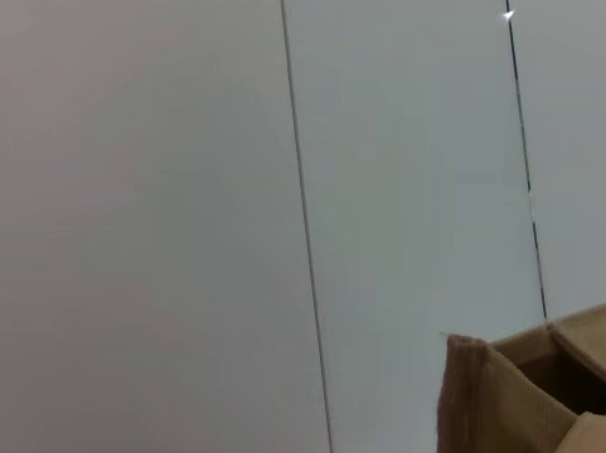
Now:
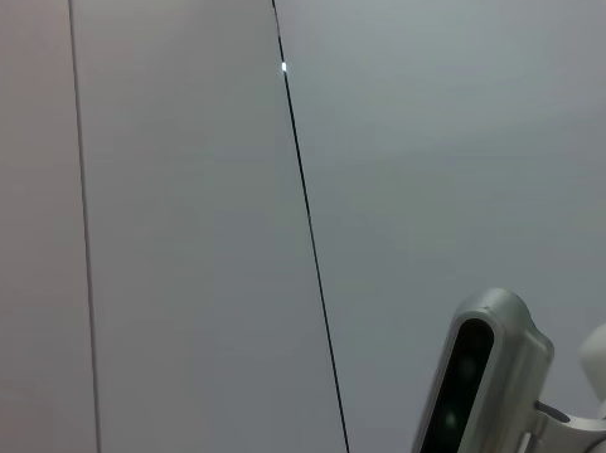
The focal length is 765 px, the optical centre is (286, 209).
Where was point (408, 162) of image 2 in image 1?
out of view
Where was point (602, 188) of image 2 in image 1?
out of view
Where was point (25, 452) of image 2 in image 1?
[244, 111]
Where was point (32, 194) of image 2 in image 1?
out of view
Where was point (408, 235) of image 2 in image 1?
out of view
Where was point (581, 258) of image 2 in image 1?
out of view
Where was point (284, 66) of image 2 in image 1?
out of view
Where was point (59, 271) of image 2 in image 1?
out of view
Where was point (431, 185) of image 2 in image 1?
out of view
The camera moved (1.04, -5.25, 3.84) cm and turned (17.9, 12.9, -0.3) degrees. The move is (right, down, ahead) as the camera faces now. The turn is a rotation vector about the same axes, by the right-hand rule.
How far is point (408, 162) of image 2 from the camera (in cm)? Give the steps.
Same point in image 1: out of view, so can't triangulate
Depth by eye ≈ 87.4 cm
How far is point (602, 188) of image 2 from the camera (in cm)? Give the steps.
Same point in image 1: out of view, so can't triangulate
Depth by eye ≈ 79.1 cm
